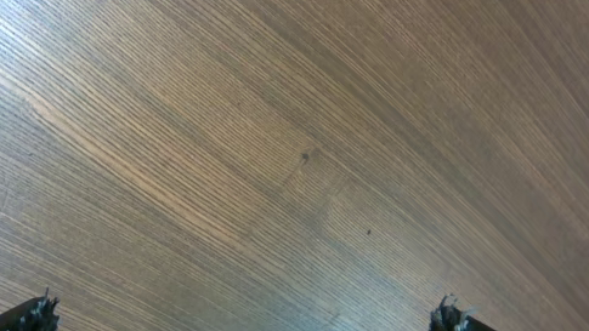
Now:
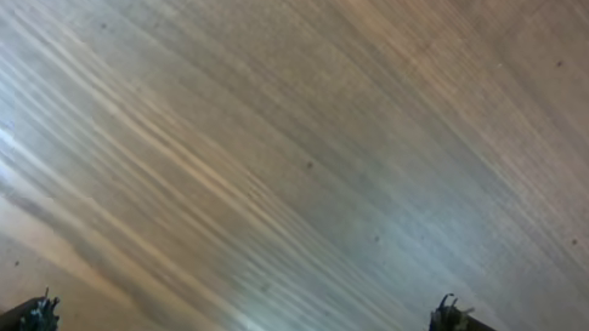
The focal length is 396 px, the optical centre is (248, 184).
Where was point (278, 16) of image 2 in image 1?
[97, 224]
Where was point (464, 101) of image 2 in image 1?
[294, 274]
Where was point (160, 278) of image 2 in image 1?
out of view
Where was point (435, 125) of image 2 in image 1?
[271, 299]
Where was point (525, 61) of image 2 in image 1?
[340, 233]
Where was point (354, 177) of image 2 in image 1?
out of view
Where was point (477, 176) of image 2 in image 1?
out of view
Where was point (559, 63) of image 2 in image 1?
[369, 231]
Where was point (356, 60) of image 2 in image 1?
[182, 253]
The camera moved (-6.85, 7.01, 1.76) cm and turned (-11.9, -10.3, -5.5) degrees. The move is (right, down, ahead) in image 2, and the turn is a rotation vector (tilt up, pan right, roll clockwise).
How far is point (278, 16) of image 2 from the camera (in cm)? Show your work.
In image 1: (97, 224)
Lens distortion: small
With the camera's turn undone = (97, 224) rotated by (11.9, 10.3, 5.5) degrees = (175, 131)
Disparity in y = 131 − 16 = 115 px
Pixels from centre = 131 − 184 = -53 px
Depth = (focal length × move down − pixels from centre × move ahead) ÷ disparity = (396 × 7.01 − (-53) × 1.76) ÷ 115 = (2775.96 − (-93.28)) ÷ 115 = 2869.24 ÷ 115 = 24.9 cm
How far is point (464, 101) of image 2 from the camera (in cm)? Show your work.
In image 1: (294, 274)
Lens distortion: small
With the camera's turn undone = (294, 274) rotated by (11.9, 10.3, 5.5) degrees = (361, 199)
Disparity in x = 361 − 464 = -103 px
Pixels from centre = 361 − 248 = 113 px
Depth = (focal length × move right − pixels from centre × move ahead) ÷ disparity = (396 × (-6.85) − 113 × 1.76) ÷ (-103) = (-2712.6 − 198.88) ÷ (-103) = -2911.48 ÷ (-103) = 28.3 cm
